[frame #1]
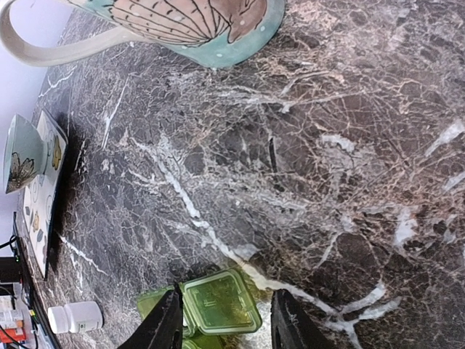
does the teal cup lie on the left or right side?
left
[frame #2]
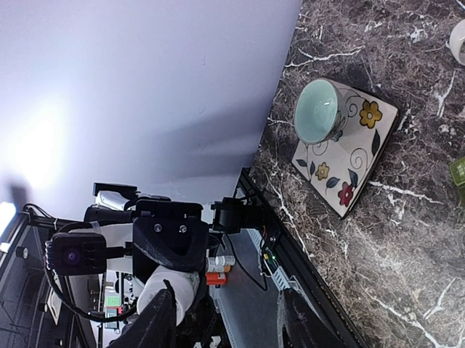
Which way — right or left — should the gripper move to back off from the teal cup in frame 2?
left
